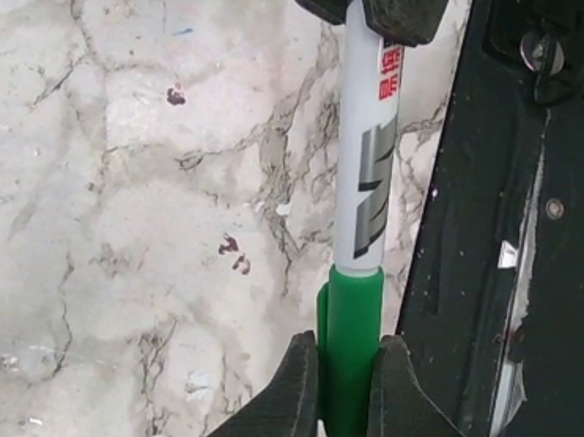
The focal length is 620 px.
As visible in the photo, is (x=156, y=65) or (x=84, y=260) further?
(x=156, y=65)

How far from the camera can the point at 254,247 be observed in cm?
31.0

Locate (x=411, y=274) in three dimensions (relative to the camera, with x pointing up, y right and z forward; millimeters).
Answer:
(-30, 64, 323)

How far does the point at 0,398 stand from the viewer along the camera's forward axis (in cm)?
27.3

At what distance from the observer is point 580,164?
0.360 metres

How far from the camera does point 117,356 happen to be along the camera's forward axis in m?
0.286

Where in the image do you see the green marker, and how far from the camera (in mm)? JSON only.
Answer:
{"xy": [364, 187], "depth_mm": 111}

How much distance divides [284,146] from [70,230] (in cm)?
11.0

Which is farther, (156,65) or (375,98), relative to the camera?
(156,65)

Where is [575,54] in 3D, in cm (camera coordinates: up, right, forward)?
(10.3, 17.5, 37.0)

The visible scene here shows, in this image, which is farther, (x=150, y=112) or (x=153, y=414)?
(x=150, y=112)

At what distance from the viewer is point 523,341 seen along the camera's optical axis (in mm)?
323

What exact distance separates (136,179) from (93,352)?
83 mm

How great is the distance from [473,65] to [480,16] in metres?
0.034

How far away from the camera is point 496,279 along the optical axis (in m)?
0.331

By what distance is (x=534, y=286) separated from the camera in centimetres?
33.3

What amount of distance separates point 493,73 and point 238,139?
160 millimetres

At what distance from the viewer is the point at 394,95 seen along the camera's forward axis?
0.106 metres
